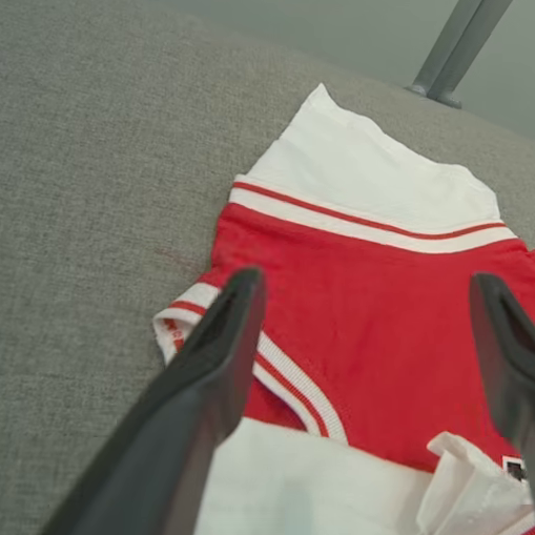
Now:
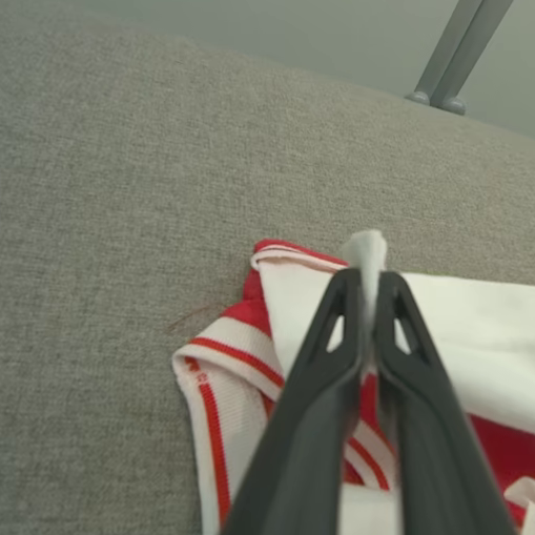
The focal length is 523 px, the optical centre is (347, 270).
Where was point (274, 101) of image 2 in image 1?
[269, 77]
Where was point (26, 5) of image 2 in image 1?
out of view
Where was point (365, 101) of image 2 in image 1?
[352, 83]
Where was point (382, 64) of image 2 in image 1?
[383, 56]
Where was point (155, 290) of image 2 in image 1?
[149, 219]
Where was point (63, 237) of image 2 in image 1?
[76, 170]
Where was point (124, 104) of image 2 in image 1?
[135, 69]
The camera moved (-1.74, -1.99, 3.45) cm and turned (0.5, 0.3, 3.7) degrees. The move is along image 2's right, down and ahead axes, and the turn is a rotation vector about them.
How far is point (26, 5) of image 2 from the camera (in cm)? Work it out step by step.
In image 1: out of view, so can't triangulate
Depth by eye ≈ 25.6 cm
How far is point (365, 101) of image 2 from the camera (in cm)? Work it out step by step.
In image 1: (352, 83)
Lens distortion: small
Without the rotation = (352, 83) rotated by (-0.5, -0.3, -3.7) degrees = (337, 88)
Parallax in x = 337 − 365 = -28 px
Pixels from centre = 337 − 347 = -10 px
Depth = (focal length × move right − pixels from centre × move ahead) / parallax = (523 × (-1.74) − (-10) × 3.45) / (-28) = (-910.02 − (-34.5)) / (-28) = -875.52 / (-28) = 31.3 cm
